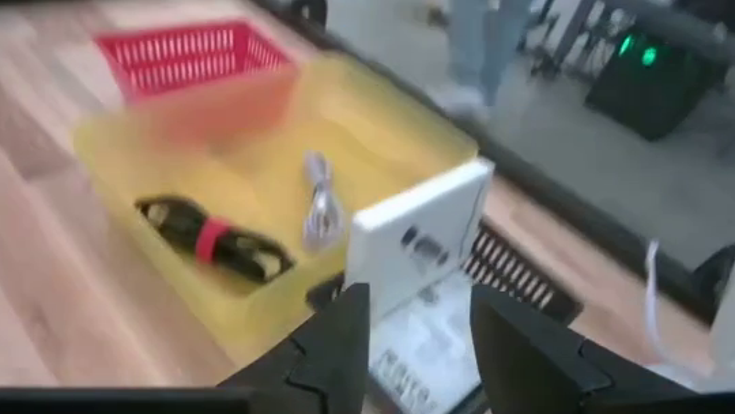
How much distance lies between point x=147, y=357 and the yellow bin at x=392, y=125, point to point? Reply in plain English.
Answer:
approx 28.8 centimeters
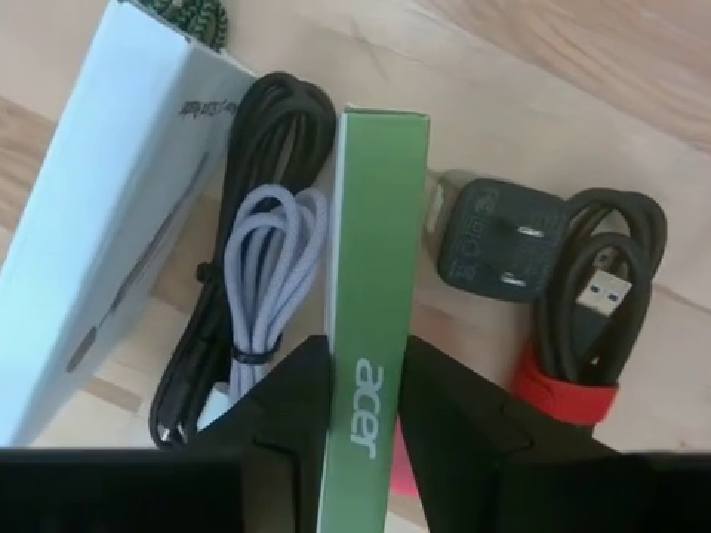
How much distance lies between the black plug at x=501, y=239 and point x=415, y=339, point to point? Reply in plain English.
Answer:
approx 4.6 centimeters
